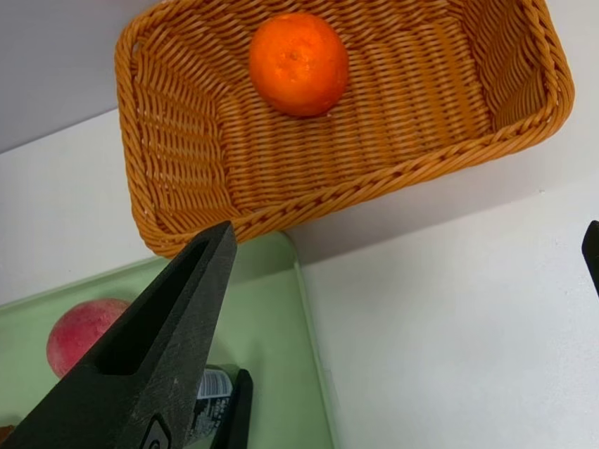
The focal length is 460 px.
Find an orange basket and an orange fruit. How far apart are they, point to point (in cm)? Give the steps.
Orange basket: pixel (459, 96), depth ≈ 35.3 cm
Orange fruit: pixel (297, 51), depth ≈ 31.1 cm
Offset across the image ≈ 12.0 cm
Depth offset = 35.3 − 31.1 = 4.2 cm
Distance = √(offset across the image² + depth offset²) = √(12.0² + 4.2²) = 12.7 cm
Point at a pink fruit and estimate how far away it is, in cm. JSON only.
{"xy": [81, 326], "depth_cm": 32.7}
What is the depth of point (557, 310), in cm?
32.6
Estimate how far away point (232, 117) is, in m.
0.395
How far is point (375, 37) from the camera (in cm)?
37.7
